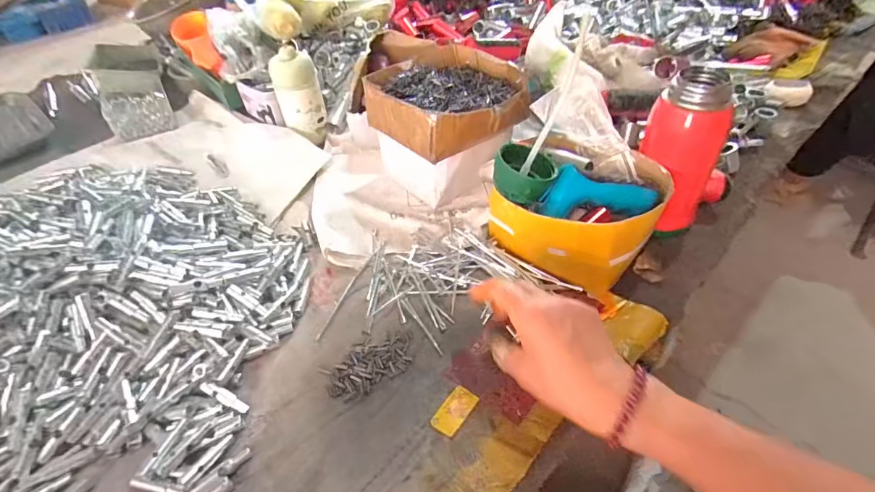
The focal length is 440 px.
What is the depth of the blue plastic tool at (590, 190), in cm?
47.6
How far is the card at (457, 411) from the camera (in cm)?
39.7
